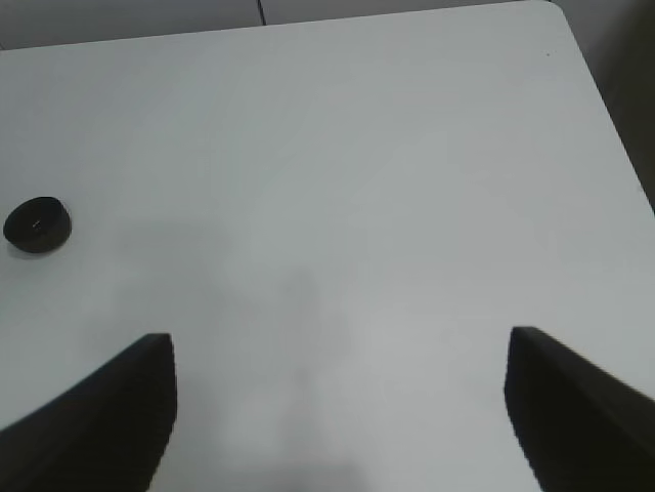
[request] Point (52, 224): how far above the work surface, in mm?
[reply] 17
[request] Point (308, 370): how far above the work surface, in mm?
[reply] 0
